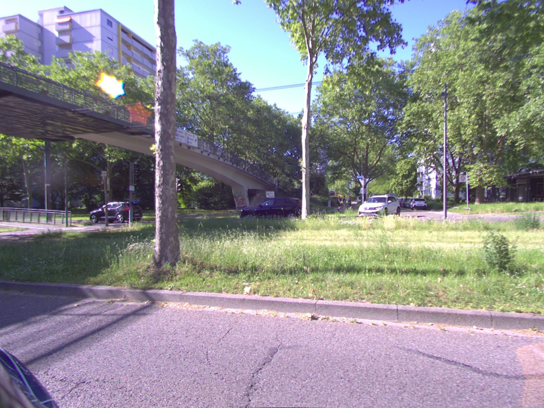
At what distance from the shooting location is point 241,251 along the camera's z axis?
751cm

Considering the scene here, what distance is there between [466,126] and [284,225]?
2696 centimetres

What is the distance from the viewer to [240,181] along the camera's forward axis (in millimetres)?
40911

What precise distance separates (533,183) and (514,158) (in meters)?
4.13

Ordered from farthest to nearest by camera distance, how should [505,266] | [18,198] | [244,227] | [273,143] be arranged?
[18,198], [273,143], [244,227], [505,266]

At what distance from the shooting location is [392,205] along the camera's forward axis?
2403 centimetres

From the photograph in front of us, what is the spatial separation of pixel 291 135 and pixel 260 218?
182ft

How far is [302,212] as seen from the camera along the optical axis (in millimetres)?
17501

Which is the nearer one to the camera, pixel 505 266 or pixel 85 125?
pixel 505 266

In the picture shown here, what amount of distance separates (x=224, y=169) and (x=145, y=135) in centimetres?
1689

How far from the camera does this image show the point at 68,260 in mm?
7428

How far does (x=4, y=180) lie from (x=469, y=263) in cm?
6232

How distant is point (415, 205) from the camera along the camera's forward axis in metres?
40.3

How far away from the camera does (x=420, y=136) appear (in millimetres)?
39358

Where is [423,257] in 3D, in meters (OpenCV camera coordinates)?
(3.00, 1.03, 6.56)

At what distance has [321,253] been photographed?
7244 mm

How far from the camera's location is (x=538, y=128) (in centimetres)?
3175

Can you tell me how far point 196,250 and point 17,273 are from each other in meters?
3.31

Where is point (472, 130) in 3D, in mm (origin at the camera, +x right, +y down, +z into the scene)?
(21206, -7578, 34771)

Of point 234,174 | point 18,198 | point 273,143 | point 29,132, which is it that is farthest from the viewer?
point 18,198

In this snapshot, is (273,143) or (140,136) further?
(273,143)

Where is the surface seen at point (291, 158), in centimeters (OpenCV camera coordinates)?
(400, -864, 6691)

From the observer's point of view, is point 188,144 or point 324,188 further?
point 324,188
